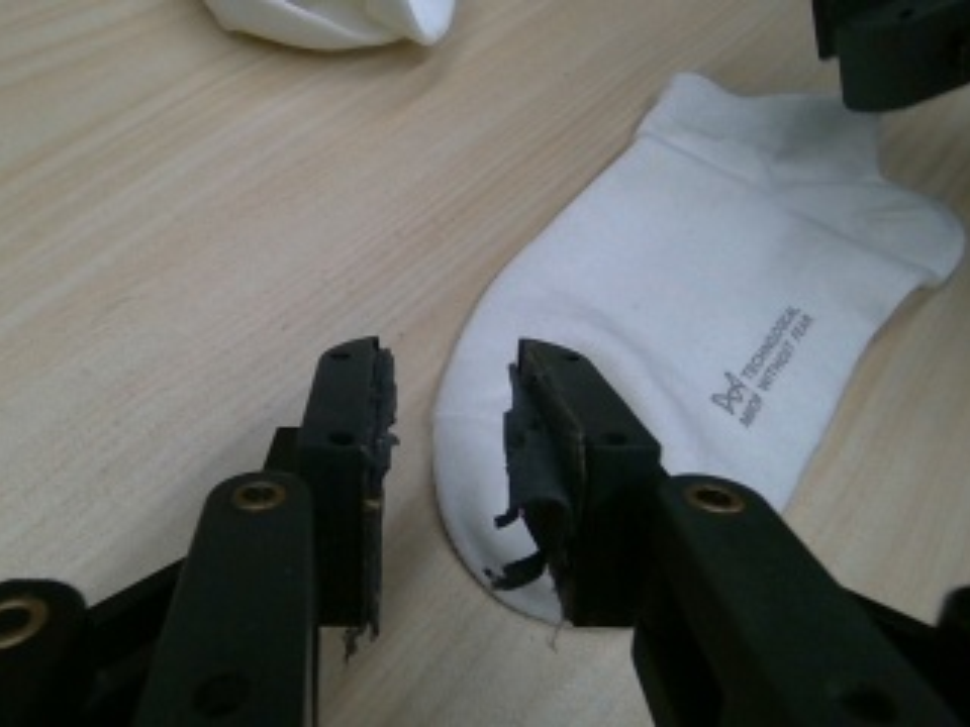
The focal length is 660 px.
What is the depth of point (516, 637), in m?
0.12
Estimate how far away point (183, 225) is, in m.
0.15
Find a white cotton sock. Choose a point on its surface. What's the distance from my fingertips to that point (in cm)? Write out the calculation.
Where the fingertips would meet: pixel (450, 407), depth ≈ 11.4 cm
White cotton sock: pixel (722, 271), depth ≈ 17.4 cm
Ahead = object depth - fingertip depth = 17.4 - 11.4 = 6.0 cm
Right of the fingertips ≈ 7.7 cm
Down from the fingertips ≈ -3.2 cm
Total distance = √(ahead² + right² + down²) = √(6.0² + 7.7² + (-3.2)²) = 10.3 cm
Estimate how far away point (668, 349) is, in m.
0.16
